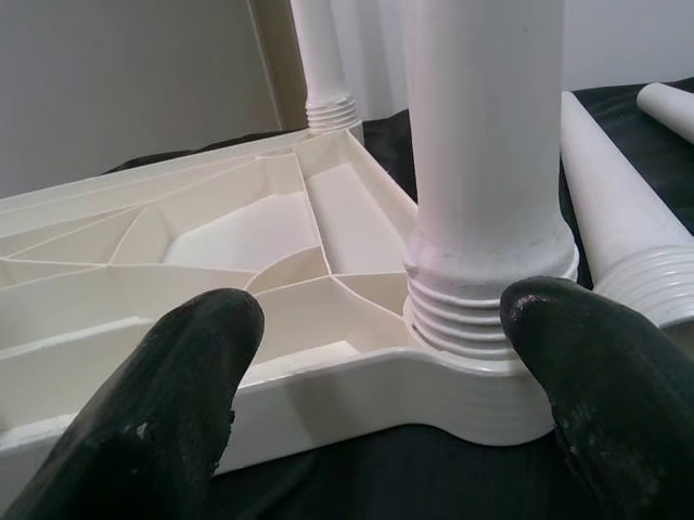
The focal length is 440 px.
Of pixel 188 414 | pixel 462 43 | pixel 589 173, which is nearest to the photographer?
pixel 188 414

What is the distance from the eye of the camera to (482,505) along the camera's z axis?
0.379ft

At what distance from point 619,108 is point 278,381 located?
1.470 feet

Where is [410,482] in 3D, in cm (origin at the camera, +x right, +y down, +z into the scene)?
(1.9, 6.5, 12.5)

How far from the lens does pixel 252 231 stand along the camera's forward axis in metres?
0.283

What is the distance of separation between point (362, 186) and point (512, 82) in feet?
0.754

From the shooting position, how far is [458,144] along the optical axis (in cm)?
10.1

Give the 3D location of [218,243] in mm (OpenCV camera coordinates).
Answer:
(-80, -7, 275)

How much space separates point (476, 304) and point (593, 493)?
0.051 metres

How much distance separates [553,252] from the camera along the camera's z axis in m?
0.112

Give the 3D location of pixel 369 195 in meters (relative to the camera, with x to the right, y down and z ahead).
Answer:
(0.016, -0.041, 0.305)

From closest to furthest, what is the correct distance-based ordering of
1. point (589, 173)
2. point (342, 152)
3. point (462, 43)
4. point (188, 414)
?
1. point (188, 414)
2. point (462, 43)
3. point (589, 173)
4. point (342, 152)

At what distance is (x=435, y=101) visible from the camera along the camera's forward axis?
3.96 inches

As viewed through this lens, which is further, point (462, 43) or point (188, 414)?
point (462, 43)

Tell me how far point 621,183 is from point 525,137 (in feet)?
0.430

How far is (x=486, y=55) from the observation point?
0.300 feet

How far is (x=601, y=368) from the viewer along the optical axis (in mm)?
68

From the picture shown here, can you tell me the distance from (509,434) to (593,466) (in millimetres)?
58

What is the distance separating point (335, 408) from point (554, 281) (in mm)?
76

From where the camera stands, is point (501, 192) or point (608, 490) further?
point (501, 192)

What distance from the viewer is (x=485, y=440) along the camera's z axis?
0.127 metres

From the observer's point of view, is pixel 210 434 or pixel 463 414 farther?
pixel 463 414

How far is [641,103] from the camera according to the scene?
399mm
